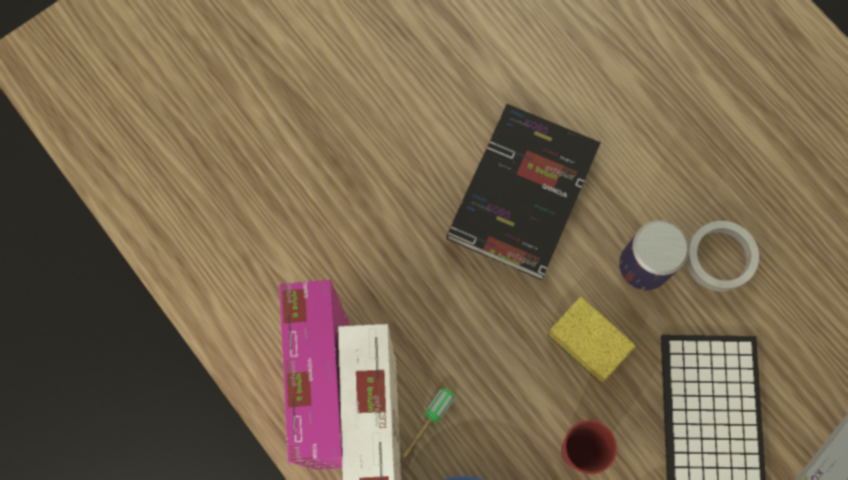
| distance from camera to the spot at 360,310 | 5 ft. |
| depth at the cup at 589,447 | 5 ft. |
| depth of the can at 653,255 | 4 ft. |
